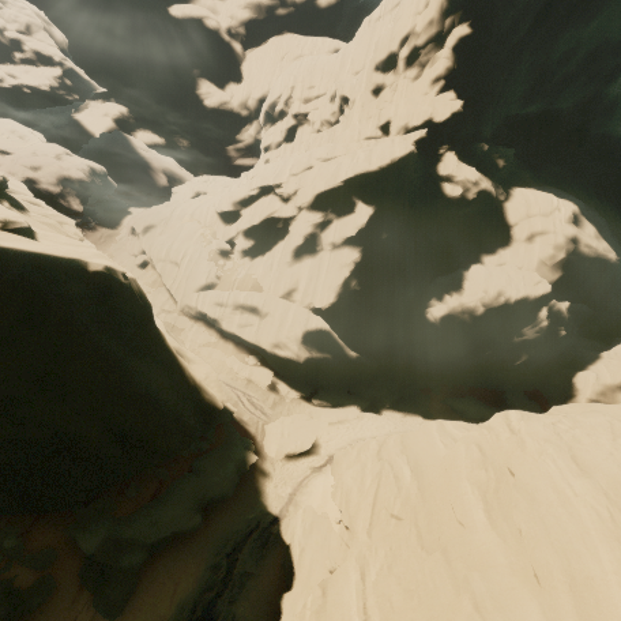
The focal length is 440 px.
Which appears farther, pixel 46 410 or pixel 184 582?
pixel 184 582

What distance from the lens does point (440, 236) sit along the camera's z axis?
36.1 m

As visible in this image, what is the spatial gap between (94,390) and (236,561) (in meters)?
9.39

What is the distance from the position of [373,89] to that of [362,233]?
19.5 m

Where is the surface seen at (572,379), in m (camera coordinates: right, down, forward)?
(19.14, 5.02, 31.54)

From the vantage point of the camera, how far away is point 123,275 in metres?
18.9

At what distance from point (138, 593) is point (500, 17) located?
46.6 metres

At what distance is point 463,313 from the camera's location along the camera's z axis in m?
32.5

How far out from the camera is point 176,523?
18.1m

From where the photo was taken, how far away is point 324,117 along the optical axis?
5021 cm

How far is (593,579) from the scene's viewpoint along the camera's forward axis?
956 cm

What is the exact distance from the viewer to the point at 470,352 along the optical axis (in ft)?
111

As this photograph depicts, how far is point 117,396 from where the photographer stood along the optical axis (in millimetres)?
16655

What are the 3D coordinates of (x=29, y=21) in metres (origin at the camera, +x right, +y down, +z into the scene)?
(-42.53, -43.80, 66.34)

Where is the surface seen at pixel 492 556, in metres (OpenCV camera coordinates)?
(4.76, 6.42, 11.36)

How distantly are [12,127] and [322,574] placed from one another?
5986cm

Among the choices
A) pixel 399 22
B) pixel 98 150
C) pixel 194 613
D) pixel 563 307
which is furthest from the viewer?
pixel 98 150

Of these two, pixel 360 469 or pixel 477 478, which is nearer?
pixel 477 478

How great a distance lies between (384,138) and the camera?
39361mm

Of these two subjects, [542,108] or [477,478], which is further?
[542,108]

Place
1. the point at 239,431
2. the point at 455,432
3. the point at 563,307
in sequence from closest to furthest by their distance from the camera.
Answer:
the point at 455,432 < the point at 239,431 < the point at 563,307

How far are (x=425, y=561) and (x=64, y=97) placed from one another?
7356 cm

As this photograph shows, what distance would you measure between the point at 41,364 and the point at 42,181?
40557mm
